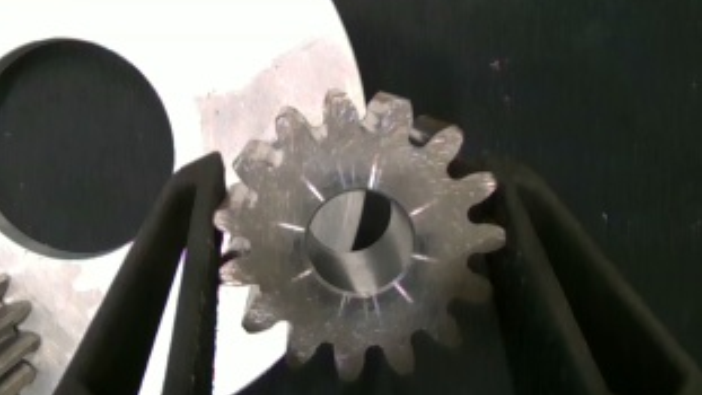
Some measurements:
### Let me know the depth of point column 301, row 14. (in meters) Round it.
Looks like 0.16 meters.

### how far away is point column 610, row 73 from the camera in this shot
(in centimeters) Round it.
About 17 centimeters from the camera.

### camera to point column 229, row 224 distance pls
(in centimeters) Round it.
I'd estimate 10 centimeters.

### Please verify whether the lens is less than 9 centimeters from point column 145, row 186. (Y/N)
N

